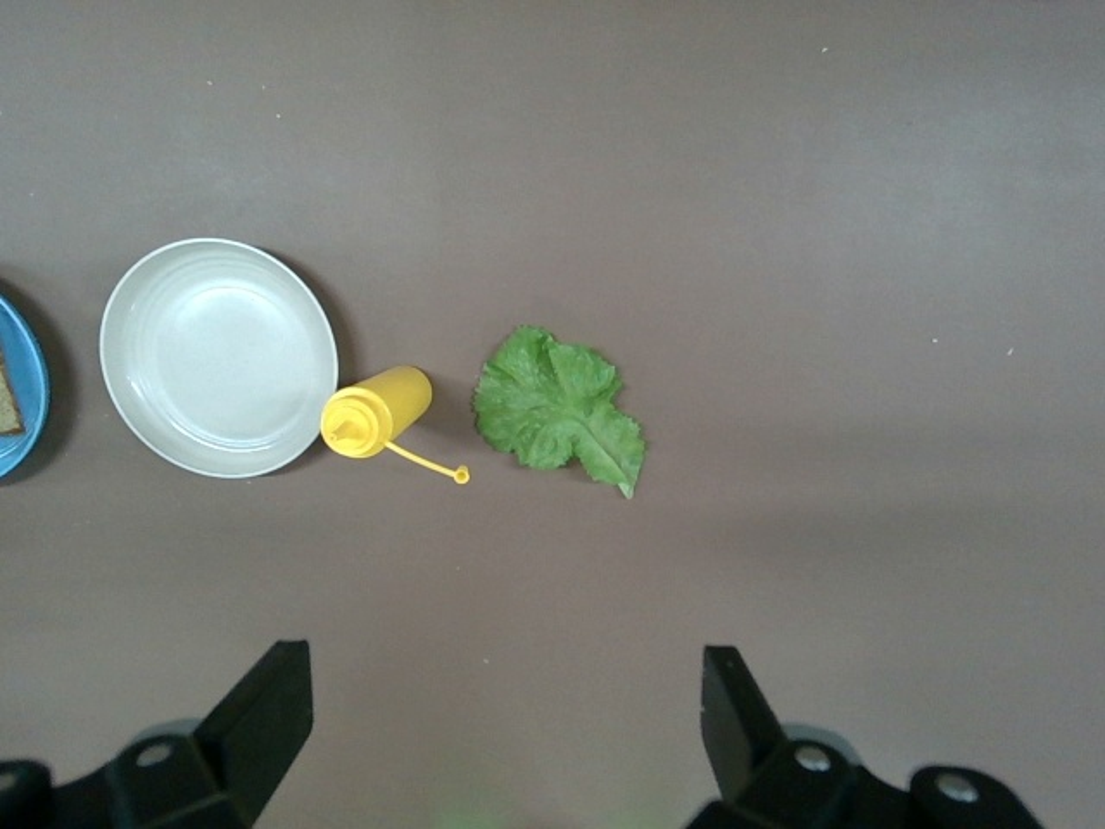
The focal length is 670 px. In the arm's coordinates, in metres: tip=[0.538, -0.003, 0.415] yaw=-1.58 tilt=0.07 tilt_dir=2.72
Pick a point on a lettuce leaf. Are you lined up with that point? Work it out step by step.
Lettuce leaf: at (546, 392)
Spot straight below the gripper: (551, 403)
Error right in the picture: about -0.004 m
Error up in the picture: about 0.010 m
Picture right, in the arm's axes = (cos(yaw), sin(yaw)) = (cos(-1.58), sin(-1.58)) = (-0.009, -1.000)
Picture up, in the arm's axes = (-sin(yaw), cos(yaw)) = (1.000, -0.009)
Move = error right * picture right + error up * picture up = -0.004 * (-0.009, -1.000) + 0.010 * (1.000, -0.009) = (0.010, 0.004) m
New position = tip + move = (0.538, -0.003) + (0.010, 0.004) = (0.548, 0.001) m
Length of the move = sqrt(0.010^2 + 0.004^2) = 0.011 m
Lined up (within 0.02 m)? 0.011 < 0.02, so yes
